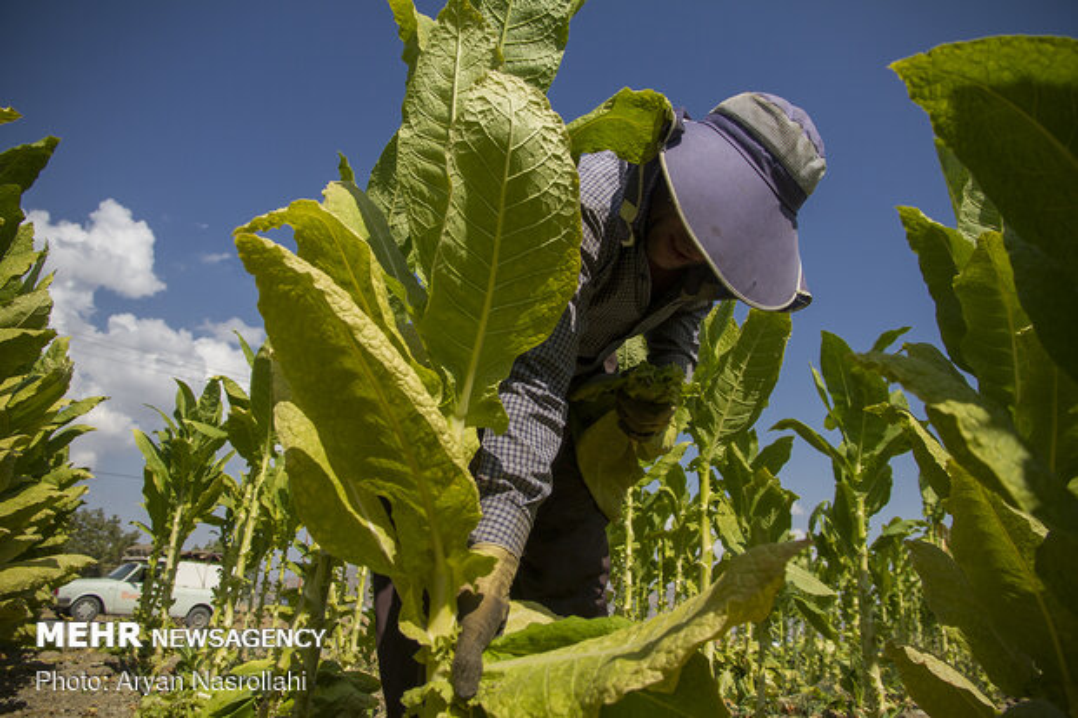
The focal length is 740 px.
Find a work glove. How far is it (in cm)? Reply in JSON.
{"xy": [482, 618], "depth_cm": 86.5}
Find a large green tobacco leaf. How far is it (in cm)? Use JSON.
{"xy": [369, 428], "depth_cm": 80.9}
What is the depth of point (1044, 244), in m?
0.612
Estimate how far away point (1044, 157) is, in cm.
59.1
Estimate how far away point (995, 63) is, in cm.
58.0
